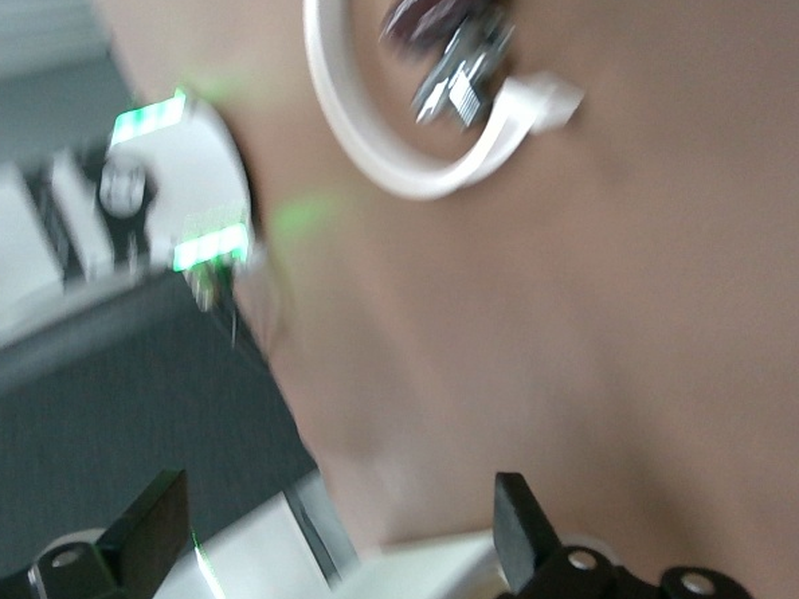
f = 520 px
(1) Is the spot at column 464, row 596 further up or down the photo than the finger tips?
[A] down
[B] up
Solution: [A]
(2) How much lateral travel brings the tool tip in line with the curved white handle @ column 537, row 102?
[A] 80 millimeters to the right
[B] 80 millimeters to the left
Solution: [A]
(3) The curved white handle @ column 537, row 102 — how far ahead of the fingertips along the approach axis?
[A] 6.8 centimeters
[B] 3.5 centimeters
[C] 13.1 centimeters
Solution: [A]
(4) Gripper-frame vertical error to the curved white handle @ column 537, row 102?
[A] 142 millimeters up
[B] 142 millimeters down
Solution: [A]
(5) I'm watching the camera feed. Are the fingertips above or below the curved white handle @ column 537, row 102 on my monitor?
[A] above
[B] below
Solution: [B]
